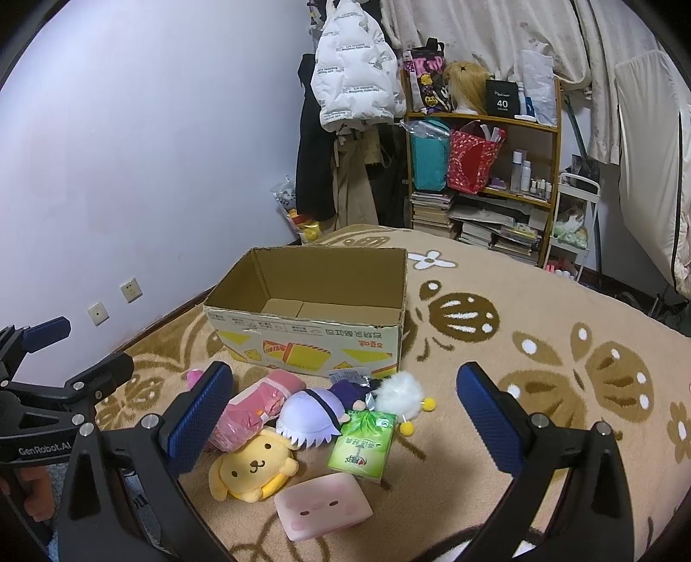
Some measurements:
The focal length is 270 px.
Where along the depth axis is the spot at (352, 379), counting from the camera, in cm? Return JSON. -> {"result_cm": 30.4}
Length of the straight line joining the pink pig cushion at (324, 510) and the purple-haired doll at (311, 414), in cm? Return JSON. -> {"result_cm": 9.9}
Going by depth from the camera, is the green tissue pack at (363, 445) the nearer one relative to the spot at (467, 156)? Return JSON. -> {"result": true}
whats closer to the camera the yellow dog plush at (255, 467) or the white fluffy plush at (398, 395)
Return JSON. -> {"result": "yellow dog plush"}
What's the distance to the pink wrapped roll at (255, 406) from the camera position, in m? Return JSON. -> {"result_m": 0.248}
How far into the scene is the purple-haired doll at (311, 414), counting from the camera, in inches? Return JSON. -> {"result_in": 9.4}
